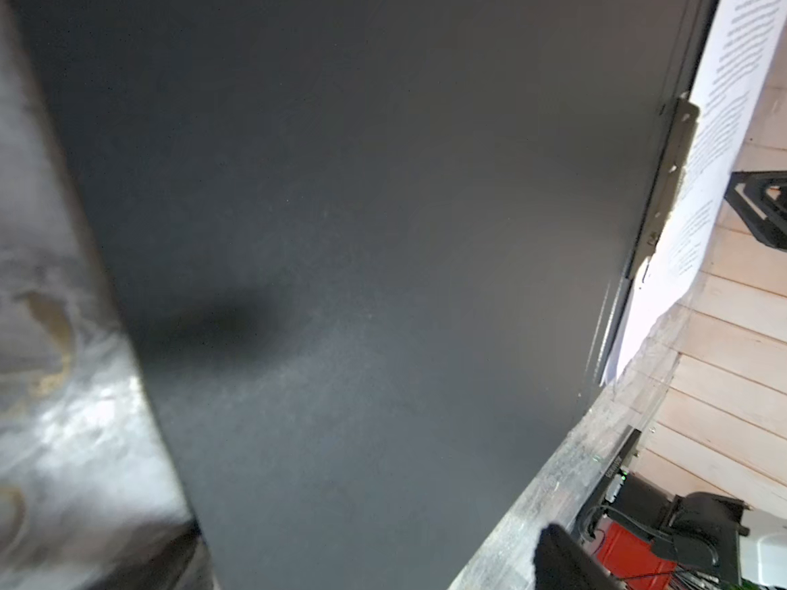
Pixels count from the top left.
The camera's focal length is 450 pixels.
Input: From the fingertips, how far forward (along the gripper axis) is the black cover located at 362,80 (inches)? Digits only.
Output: 0.9
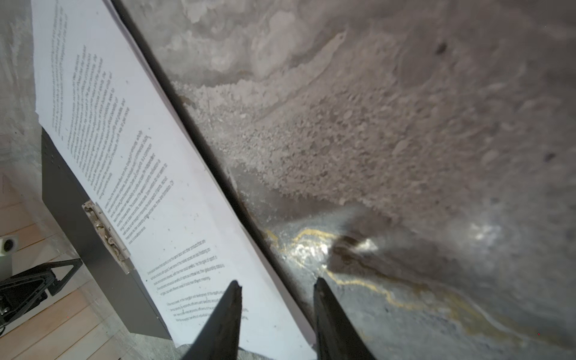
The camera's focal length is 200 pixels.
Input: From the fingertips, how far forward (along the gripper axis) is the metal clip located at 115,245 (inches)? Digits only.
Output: 4.8
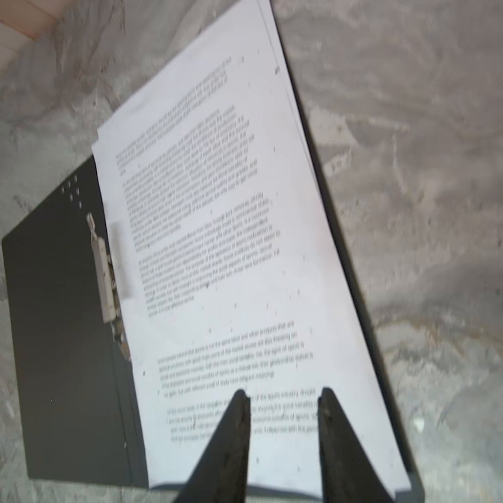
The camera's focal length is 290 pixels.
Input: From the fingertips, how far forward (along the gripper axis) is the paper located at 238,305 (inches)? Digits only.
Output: 4.1
